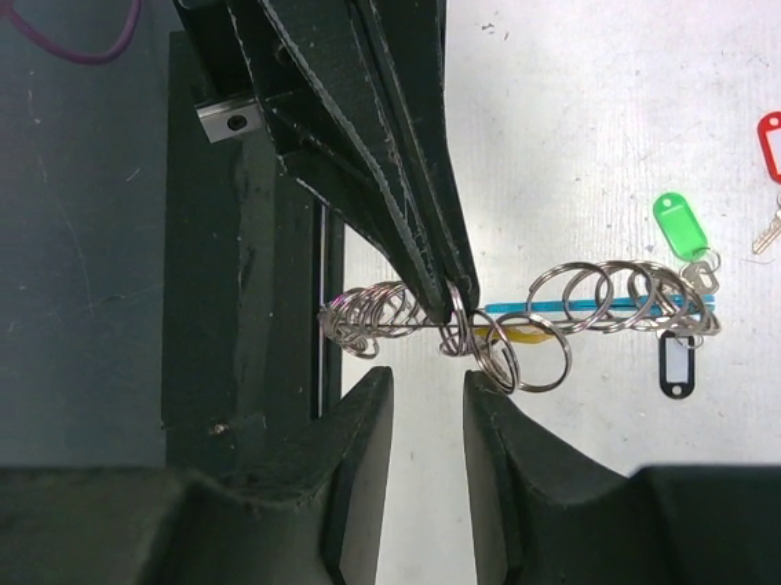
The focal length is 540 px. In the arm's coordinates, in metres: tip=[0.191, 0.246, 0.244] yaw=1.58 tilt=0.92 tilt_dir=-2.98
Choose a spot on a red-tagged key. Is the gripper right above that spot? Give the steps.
Red-tagged key: pixel (778, 136)
Spot straight below the gripper: (501, 351)
Gap right in the picture ~ 0.184 m
Gap up in the picture ~ 0.142 m
Picture right, in the arm's axes = (cos(yaw), sin(yaw)) = (cos(1.58), sin(1.58)) = (-0.009, 1.000)
Picture up, in the arm's axes = (-sin(yaw), cos(yaw)) = (-1.000, -0.009)
Move = gap right * picture right + gap up * picture up = 0.184 * (-0.009, 1.000) + 0.142 * (-1.000, -0.009) = (-0.144, 0.183) m
New position = tip + move = (0.191, 0.246) + (-0.144, 0.183) = (0.047, 0.429) m
Length of the move = sqrt((-0.144)**2 + 0.183**2) = 0.233 m
Lined up (within 0.02 m)? 0.233 >= 0.02, so no
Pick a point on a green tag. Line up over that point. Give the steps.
Green tag: pixel (675, 216)
Spot straight below the gripper: (501, 351)
Gap right in the picture ~ 0.119 m
Gap up in the picture ~ 0.092 m
Picture right, in the arm's axes = (cos(yaw), sin(yaw)) = (cos(1.58), sin(1.58)) = (-0.009, 1.000)
Picture up, in the arm's axes = (-sin(yaw), cos(yaw)) = (-1.000, -0.009)
Move = gap right * picture right + gap up * picture up = 0.119 * (-0.009, 1.000) + 0.092 * (-1.000, -0.009) = (-0.093, 0.118) m
New position = tip + move = (0.191, 0.246) + (-0.093, 0.118) = (0.098, 0.364) m
Length of the move = sqrt((-0.093)**2 + 0.118**2) = 0.150 m
Lined up already (within 0.02 m)? 0.150 >= 0.02, so no
